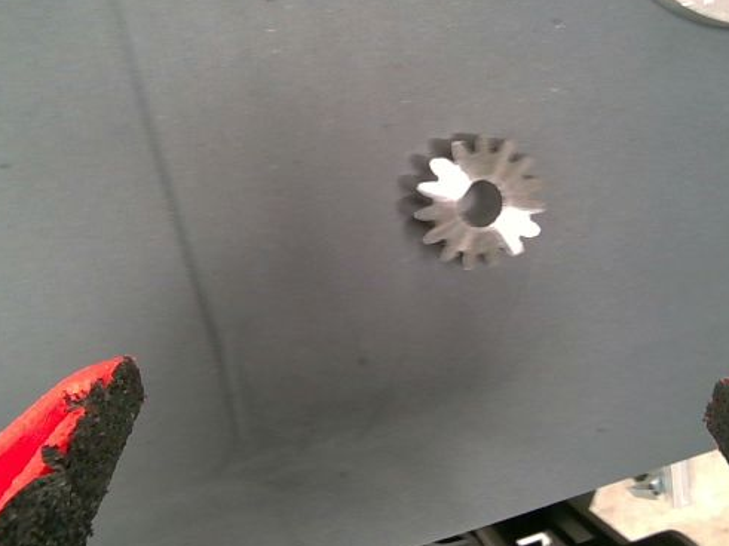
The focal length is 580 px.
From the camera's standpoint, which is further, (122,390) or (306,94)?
(306,94)

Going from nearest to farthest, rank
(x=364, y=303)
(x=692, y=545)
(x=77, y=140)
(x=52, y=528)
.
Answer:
1. (x=52, y=528)
2. (x=77, y=140)
3. (x=364, y=303)
4. (x=692, y=545)

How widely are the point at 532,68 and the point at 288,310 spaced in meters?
0.113

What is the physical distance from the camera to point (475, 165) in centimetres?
16.6

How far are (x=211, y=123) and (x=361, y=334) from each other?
0.083m

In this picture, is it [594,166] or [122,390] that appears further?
[594,166]

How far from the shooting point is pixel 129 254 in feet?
0.578

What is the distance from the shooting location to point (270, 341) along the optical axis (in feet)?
0.627

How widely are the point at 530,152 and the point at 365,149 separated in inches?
2.24

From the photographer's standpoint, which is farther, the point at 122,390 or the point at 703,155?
the point at 703,155

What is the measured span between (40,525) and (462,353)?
0.154 metres

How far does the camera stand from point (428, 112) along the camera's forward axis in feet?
0.601

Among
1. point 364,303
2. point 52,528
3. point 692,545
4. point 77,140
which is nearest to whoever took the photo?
point 52,528

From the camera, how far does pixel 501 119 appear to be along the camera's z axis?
18.8 cm

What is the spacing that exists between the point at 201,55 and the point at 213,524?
0.154 meters

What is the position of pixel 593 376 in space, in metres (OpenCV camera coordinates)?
(0.087, 0.039, 0.219)

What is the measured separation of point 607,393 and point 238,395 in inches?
5.45

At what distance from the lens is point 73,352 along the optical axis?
17.9cm

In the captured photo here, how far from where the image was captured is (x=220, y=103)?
0.171 m

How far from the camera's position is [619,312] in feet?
0.704

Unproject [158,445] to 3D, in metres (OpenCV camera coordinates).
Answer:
(-0.068, 0.057, 0.192)

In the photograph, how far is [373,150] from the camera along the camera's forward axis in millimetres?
183

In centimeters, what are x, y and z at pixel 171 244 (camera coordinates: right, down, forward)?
(-5.9, -0.9, 17.8)
